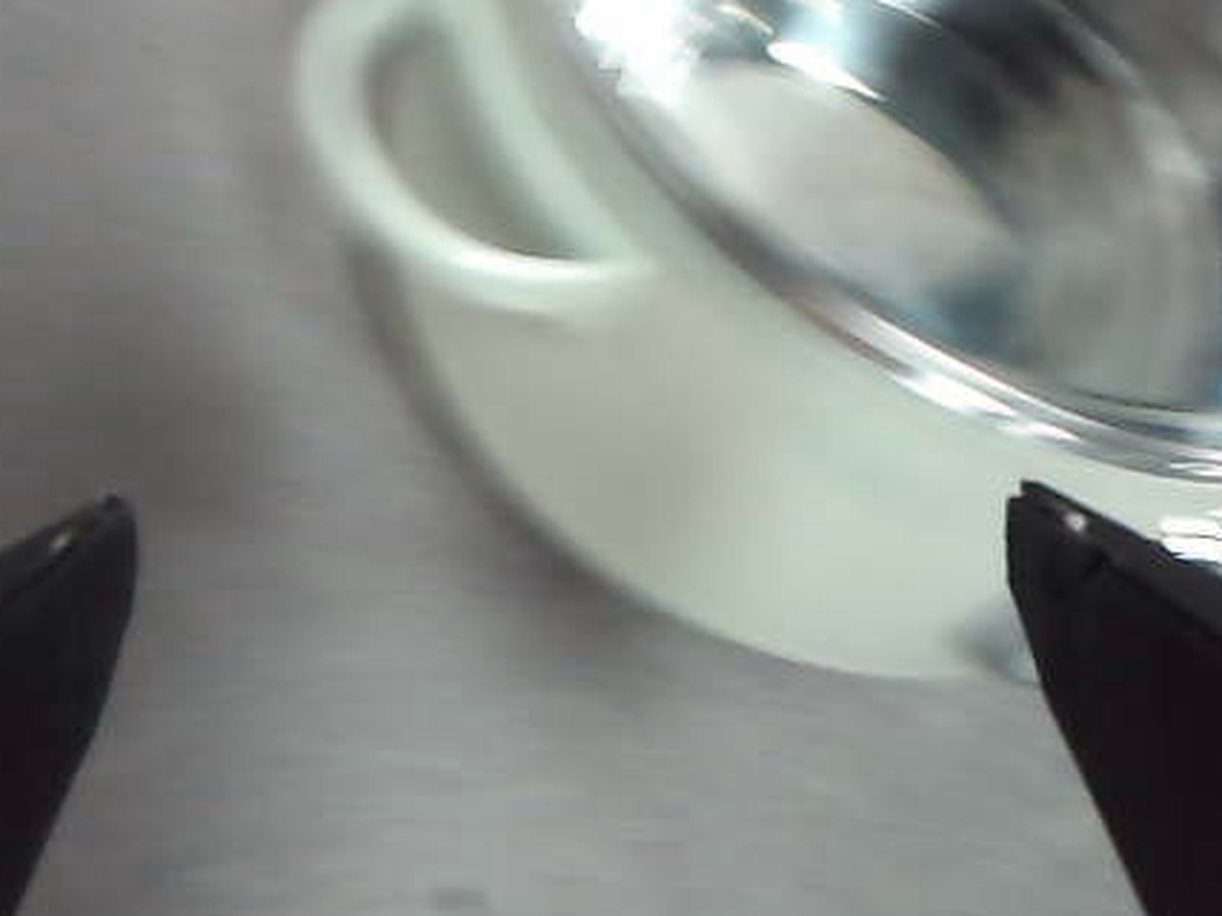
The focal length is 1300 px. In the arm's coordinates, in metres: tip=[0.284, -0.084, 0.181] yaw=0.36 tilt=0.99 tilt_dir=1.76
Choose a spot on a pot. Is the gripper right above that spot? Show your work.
Pot: at (885, 113)
Where the gripper would land: (379, 865)
Offset right in the image ≈ 0.138 m
Offset up in the image ≈ 0.217 m
Image right, in the arm's axes = (cos(yaw), sin(yaw)) = (cos(0.36), sin(0.36)) = (0.936, 0.352)
Image up, in the arm's axes = (-sin(yaw), cos(yaw)) = (-0.352, 0.936)
Move = offset right × image right + offset up × image up = 0.138 × (0.936, 0.352) + 0.217 × (-0.352, 0.936) = (0.053, 0.252) m
New position = tip + move = (0.284, -0.084) + (0.053, 0.252) = (0.337, 0.168) m
Distance to move = √(0.053² + 0.252²) = 0.258 m
Lined up (within 0.02 m)? 0.258 ≥ 0.02, so no
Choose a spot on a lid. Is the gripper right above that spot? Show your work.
Lid: at (1000, 113)
Where the gripper would land: (379, 865)
Offset right in the image ≈ 0.164 m
Offset up in the image ≈ 0.206 m
Image right, in the arm's axes = (cos(yaw), sin(yaw)) = (cos(0.36), sin(0.36)) = (0.936, 0.352)
Image up, in the arm's axes = (-sin(yaw), cos(yaw)) = (-0.352, 0.936)
Move = offset right × image right + offset up × image up = 0.164 × (0.936, 0.352) + 0.206 × (-0.352, 0.936) = (0.081, 0.251) m
New position = tip + move = (0.284, -0.084) + (0.081, 0.251) = (0.365, 0.167) m
Distance to move = √(0.081² + 0.251²) = 0.264 m
Lined up (within 0.02 m)? 0.264 ≥ 0.02, so no
